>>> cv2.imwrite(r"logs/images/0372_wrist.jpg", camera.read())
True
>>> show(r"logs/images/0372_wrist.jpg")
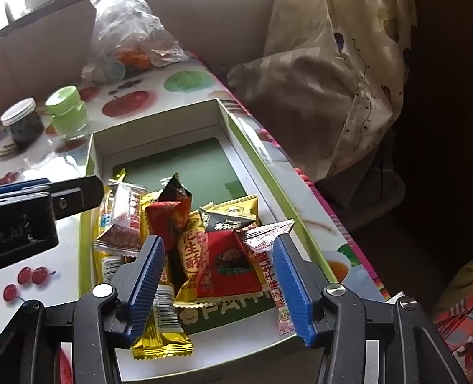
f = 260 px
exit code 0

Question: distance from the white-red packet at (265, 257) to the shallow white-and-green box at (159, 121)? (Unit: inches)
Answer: 7.6 in

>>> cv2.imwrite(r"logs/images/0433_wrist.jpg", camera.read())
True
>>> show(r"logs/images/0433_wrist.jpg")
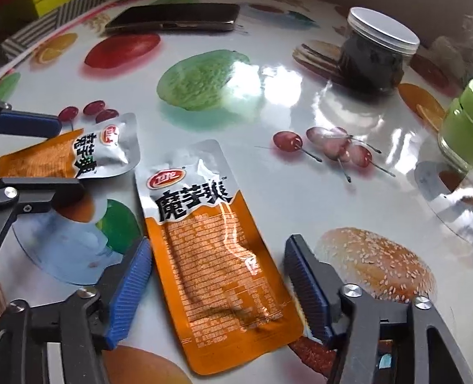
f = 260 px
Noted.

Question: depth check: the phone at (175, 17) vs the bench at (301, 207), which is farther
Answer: the phone

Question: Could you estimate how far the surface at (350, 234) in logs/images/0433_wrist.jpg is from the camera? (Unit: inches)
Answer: 5.2 in

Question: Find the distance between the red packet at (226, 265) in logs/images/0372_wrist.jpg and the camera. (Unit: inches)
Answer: 5.7 in

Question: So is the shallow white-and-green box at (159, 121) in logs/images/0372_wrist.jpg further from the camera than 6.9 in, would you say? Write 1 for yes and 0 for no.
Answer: 1

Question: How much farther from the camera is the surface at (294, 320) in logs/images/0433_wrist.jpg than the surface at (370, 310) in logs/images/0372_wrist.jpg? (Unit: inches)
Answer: 1.3 in

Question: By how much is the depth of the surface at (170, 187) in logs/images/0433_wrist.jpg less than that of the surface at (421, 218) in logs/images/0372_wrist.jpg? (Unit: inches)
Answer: 21.6 in

